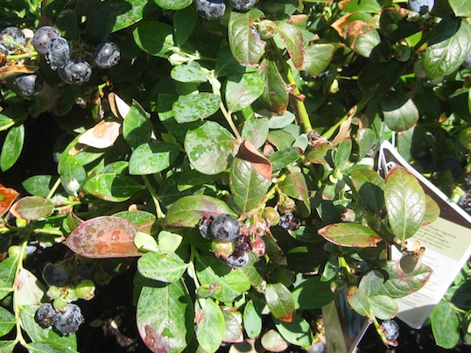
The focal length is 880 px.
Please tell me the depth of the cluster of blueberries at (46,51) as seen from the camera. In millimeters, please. 449 mm
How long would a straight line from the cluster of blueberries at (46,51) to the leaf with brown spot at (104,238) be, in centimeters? 10.2 cm
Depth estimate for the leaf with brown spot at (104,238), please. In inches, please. 16.4 in
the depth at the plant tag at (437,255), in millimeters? 471 mm
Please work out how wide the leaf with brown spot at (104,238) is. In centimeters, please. 2.0 cm
